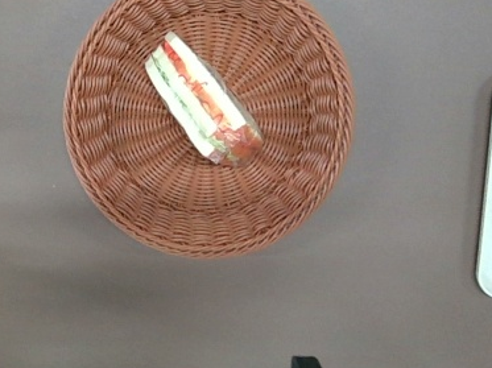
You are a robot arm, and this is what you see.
Which horizontal direction in the frame leads the sandwich to the basket at pixel column 114, row 166?
Left.
Gripper should close in on the sandwich. Down or up in the image?
Up.
From what you can see on screen, is the basket at pixel column 114, row 166 up or down from the sandwich?
Down.
